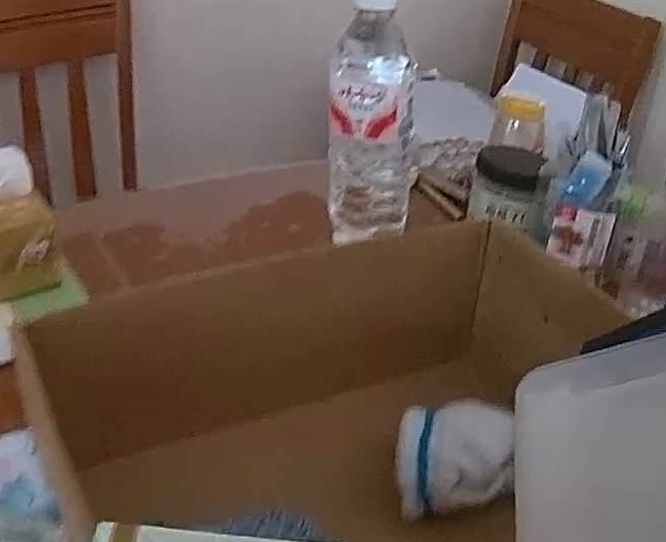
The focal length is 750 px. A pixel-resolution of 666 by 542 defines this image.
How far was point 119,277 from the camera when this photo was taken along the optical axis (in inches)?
22.55

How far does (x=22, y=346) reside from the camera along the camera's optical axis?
0.311m

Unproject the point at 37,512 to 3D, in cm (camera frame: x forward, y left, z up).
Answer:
(35.8, 15.5, -12.4)

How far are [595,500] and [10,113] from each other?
1.235 m

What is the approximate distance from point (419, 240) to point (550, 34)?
4.047 ft

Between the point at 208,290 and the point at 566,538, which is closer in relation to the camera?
the point at 566,538

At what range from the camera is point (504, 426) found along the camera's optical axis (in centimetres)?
38.5

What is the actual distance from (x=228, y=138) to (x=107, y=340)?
3.787 feet

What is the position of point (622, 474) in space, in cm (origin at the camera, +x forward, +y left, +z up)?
(16.0, -6.8, -4.4)

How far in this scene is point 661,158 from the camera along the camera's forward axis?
1.363m

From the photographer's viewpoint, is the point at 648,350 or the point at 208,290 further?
the point at 208,290

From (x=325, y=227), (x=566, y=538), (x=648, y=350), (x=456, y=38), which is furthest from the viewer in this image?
(x=456, y=38)

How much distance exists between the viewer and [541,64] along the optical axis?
1537mm

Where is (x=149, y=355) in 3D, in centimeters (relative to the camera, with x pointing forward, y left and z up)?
(37.5, 9.3, -4.2)

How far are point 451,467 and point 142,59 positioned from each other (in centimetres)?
112.8

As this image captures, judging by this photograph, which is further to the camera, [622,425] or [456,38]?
[456,38]

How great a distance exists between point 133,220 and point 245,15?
84.1cm

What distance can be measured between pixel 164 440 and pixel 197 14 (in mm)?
1084

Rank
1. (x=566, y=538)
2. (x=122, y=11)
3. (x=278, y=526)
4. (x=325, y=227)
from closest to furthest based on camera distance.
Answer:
(x=566, y=538) < (x=278, y=526) < (x=325, y=227) < (x=122, y=11)

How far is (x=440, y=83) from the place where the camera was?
1.472 metres

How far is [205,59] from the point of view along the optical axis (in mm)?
1366

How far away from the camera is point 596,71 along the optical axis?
4.611 feet

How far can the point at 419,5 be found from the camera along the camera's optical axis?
1538 mm
